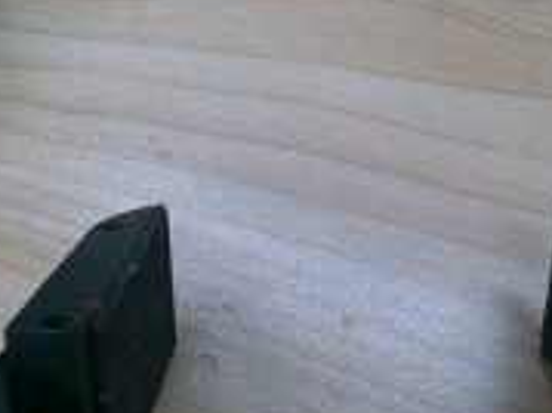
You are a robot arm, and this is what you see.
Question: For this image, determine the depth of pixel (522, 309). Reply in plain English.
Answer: Looking through the camera, pixel (522, 309) is about 108 millimetres away.

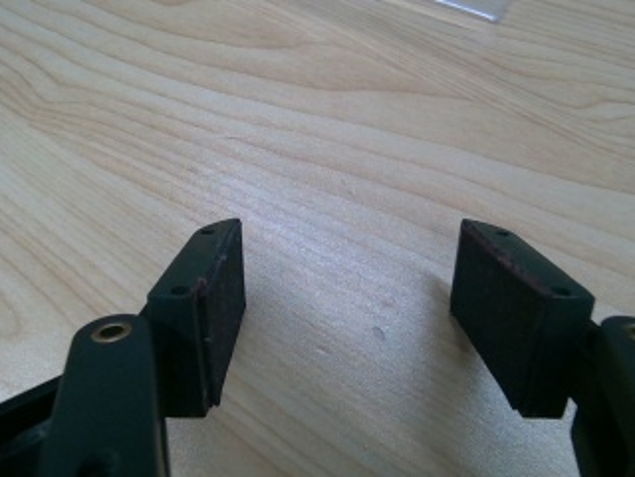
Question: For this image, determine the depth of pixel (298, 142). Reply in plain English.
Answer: Looking through the camera, pixel (298, 142) is about 134 millimetres away.

